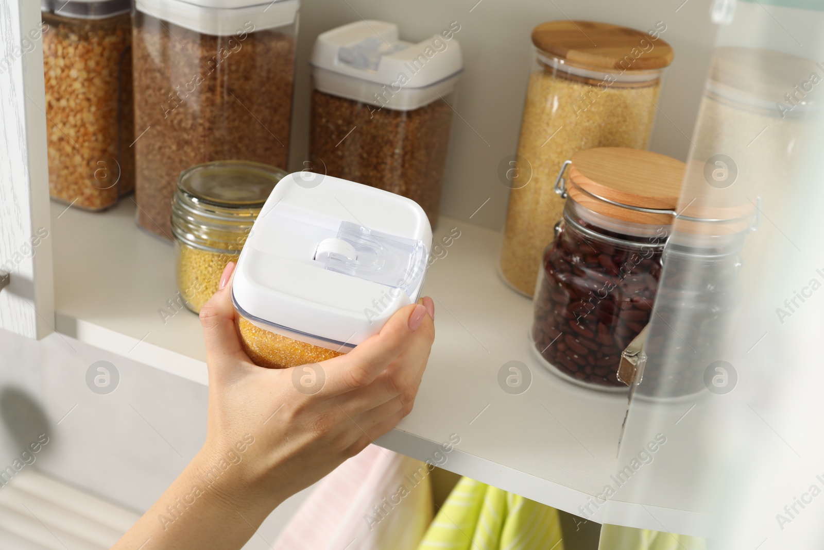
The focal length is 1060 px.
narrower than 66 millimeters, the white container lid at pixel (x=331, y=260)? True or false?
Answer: false
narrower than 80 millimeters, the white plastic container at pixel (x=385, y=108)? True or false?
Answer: false
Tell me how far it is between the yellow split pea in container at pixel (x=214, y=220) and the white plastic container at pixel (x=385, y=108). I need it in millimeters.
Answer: Roughly 154 millimeters in a straight line.
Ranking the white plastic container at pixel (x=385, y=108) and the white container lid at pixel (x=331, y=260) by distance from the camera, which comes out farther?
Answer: The white plastic container is the more distant one.
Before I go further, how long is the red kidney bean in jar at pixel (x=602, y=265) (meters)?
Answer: Estimated 0.143 meters.
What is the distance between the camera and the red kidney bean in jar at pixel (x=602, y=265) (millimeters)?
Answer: The depth is 644 millimeters.
